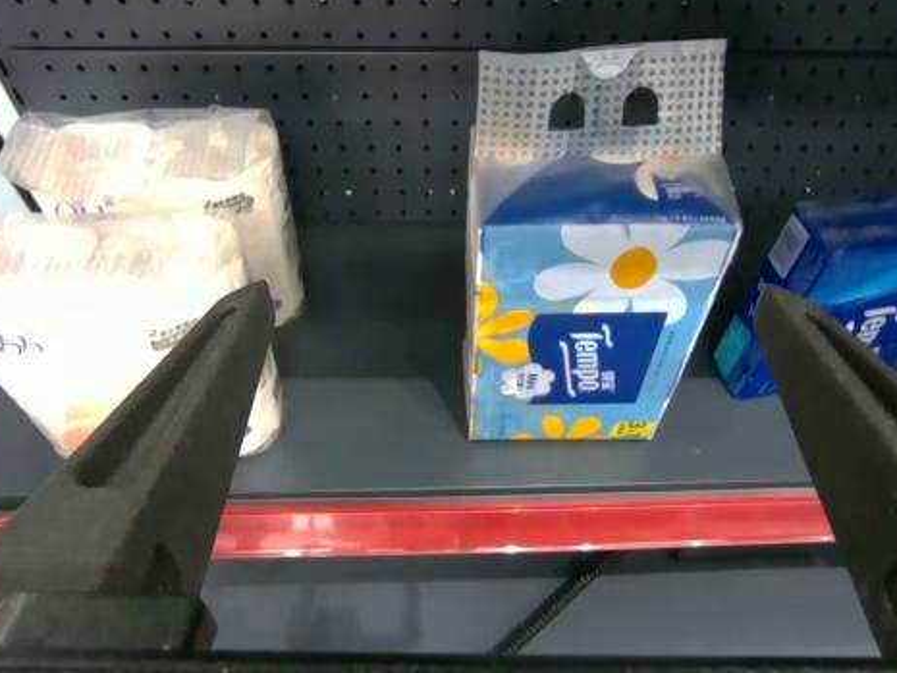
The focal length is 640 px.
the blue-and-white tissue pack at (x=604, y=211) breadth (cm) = 13.7
